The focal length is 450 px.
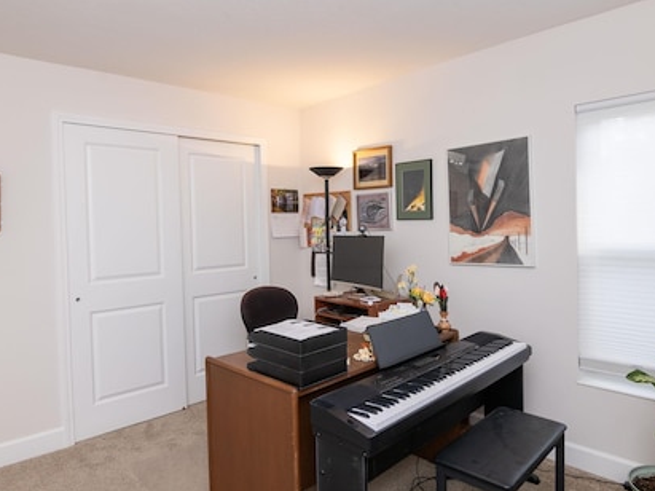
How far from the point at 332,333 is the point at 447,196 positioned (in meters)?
1.53

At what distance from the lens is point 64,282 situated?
2.95m

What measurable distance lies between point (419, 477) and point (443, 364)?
2.75ft

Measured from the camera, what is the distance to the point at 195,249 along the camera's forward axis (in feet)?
11.6

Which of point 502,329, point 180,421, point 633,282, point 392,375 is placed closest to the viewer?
point 392,375

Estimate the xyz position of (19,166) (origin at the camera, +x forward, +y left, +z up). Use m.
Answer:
(2.79, 1.85, 0.48)

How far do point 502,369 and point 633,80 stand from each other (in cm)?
156

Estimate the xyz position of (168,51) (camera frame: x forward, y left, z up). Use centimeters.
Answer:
(270, 94, 116)

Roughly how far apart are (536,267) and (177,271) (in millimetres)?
2498

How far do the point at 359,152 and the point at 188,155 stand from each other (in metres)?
1.32

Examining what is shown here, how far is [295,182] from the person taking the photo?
160 inches

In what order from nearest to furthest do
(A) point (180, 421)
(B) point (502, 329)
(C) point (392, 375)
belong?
1. (C) point (392, 375)
2. (B) point (502, 329)
3. (A) point (180, 421)

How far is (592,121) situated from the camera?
7.63 feet

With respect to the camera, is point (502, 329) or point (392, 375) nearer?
point (392, 375)

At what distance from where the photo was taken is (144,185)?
3266mm

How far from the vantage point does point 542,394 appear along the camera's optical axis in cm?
254

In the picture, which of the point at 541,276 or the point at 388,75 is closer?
the point at 541,276

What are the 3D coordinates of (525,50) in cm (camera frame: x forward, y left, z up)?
(250, -114, 112)

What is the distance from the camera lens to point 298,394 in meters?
1.61

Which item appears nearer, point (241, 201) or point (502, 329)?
point (502, 329)

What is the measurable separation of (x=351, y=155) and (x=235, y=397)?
7.32 feet

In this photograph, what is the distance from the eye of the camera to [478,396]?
2340 mm

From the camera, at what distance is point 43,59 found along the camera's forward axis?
9.26ft
